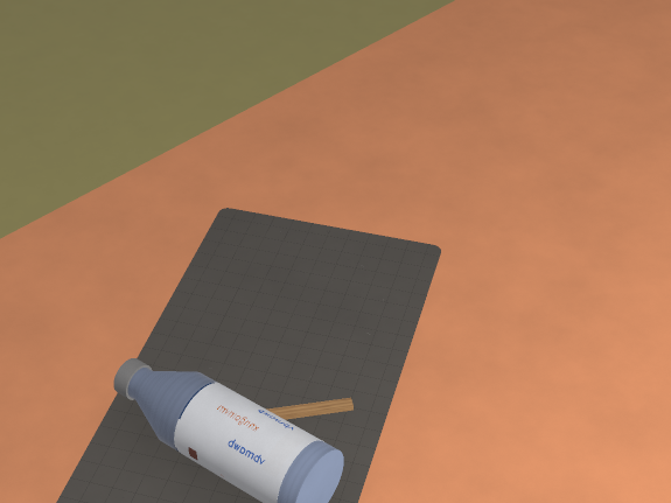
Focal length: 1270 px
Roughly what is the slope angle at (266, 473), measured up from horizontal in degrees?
54°
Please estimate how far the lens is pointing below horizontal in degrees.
40°
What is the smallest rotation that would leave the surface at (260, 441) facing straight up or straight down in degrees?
20°
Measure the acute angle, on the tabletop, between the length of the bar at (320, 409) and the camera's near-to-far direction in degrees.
78°
